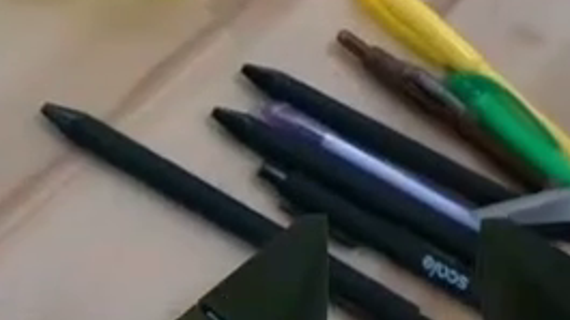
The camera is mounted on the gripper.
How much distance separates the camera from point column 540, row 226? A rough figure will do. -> 10 inches.
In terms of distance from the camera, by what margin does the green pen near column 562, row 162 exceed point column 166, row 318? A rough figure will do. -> 2 inches.
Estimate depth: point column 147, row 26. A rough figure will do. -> 10 inches.
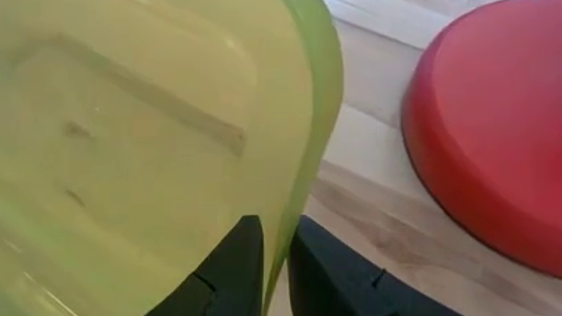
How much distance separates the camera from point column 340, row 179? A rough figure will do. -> 9 inches.
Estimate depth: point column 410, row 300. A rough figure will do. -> 3 inches.
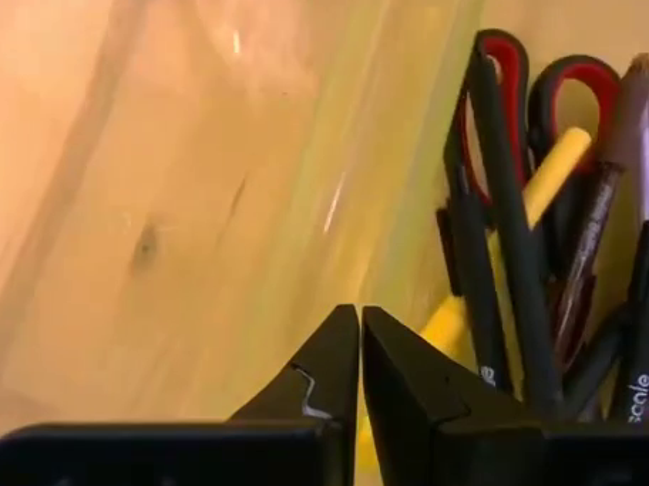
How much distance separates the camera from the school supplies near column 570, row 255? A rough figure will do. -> 7 inches.
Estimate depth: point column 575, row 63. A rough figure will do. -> 8 inches.
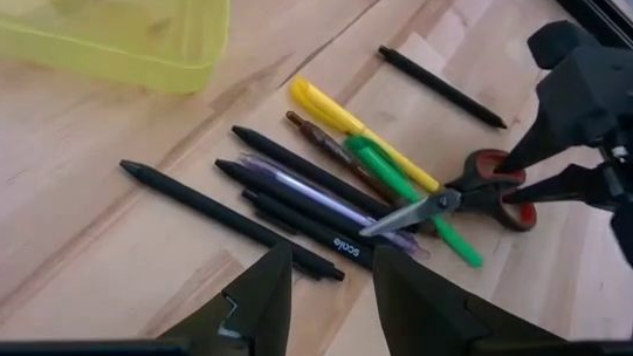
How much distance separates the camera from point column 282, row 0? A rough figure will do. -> 12 inches.
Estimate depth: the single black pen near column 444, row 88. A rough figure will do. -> 14 inches.
